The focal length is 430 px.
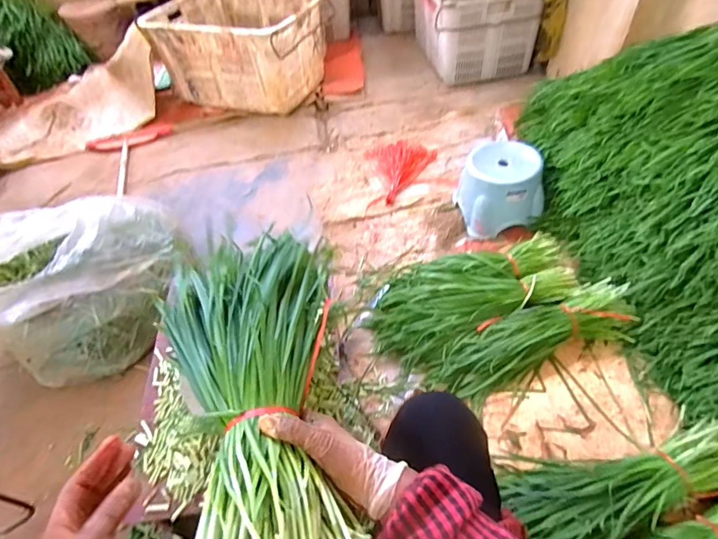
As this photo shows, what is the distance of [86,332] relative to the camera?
38.46 inches

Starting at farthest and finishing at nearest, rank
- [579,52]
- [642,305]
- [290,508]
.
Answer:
1. [579,52]
2. [642,305]
3. [290,508]

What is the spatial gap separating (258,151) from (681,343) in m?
1.391

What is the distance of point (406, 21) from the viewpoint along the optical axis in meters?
2.020

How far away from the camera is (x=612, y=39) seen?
1305 mm

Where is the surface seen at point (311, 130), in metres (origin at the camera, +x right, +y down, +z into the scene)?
(-0.182, -0.535, 1.642)

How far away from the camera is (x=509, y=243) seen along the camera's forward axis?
3.881ft

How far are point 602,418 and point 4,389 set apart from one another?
1347 millimetres

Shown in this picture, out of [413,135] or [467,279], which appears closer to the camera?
[467,279]

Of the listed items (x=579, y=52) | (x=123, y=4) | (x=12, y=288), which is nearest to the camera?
(x=12, y=288)

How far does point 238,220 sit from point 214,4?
1054mm

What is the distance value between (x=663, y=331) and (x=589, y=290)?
16.5 centimetres

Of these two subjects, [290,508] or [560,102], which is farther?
[560,102]

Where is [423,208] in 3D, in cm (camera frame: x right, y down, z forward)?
(20.0, -19.0, 131.8)

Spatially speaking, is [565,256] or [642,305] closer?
[642,305]

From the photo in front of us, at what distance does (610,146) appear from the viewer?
3.158 feet

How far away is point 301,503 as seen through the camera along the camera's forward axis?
14.54 inches

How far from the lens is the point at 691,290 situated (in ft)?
2.601

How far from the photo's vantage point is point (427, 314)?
3.283 feet

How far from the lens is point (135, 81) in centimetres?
171.8

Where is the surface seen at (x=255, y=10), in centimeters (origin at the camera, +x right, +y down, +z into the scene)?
(-42.0, -105.3, 173.0)

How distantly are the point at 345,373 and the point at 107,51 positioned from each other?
2.021 metres

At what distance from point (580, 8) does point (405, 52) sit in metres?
0.767
